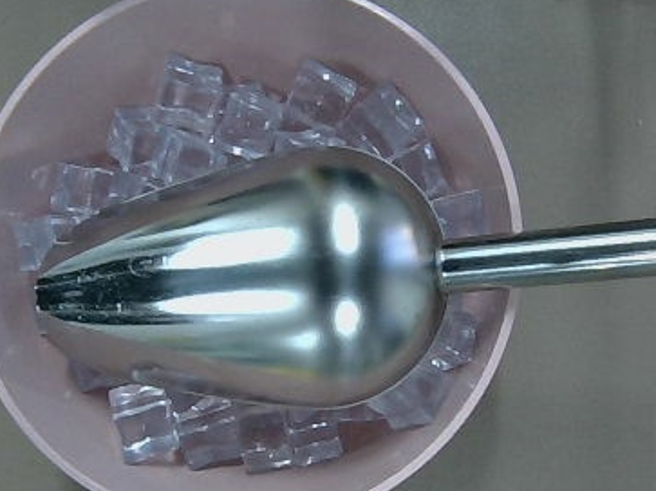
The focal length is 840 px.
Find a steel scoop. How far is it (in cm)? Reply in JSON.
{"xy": [250, 277], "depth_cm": 28.4}
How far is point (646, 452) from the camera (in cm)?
37.9
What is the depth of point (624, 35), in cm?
38.5
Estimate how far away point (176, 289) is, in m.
0.29
